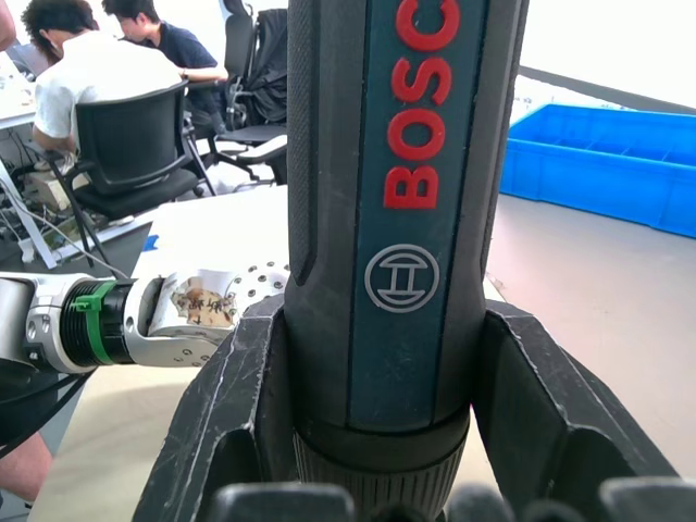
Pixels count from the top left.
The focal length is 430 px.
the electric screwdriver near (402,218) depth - 6 centimeters.
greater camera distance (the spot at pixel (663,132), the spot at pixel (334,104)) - The spot at pixel (663,132).
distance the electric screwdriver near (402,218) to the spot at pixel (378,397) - 3 centimeters.
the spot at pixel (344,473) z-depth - 8 centimeters.
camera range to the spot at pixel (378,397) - 7 centimeters.
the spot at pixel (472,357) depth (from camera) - 8 centimeters.
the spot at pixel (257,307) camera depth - 8 centimeters.
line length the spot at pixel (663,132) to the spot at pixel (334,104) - 68 centimeters.
